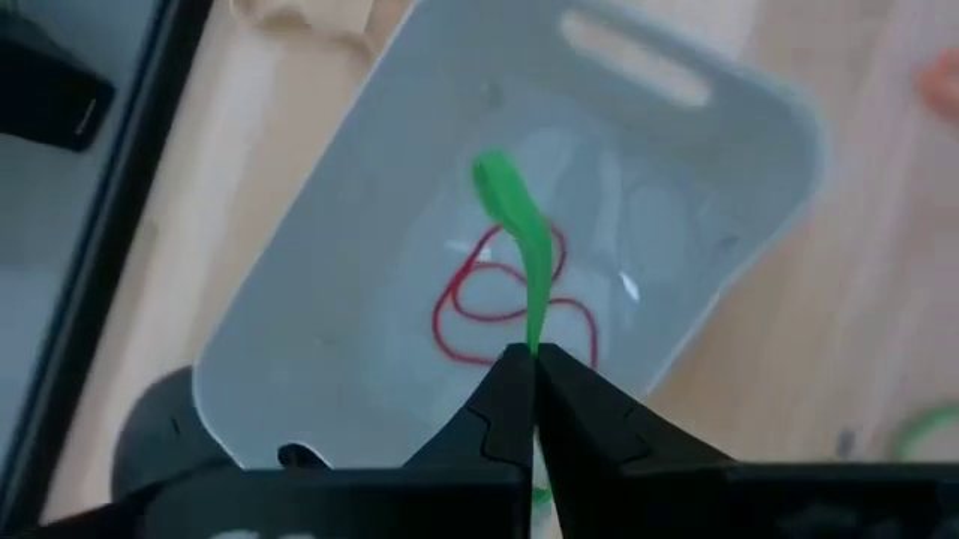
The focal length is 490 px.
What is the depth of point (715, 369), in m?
0.199
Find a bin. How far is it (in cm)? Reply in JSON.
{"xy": [301, 345], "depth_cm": 21.7}
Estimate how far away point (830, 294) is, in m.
0.189
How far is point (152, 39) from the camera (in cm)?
28.1
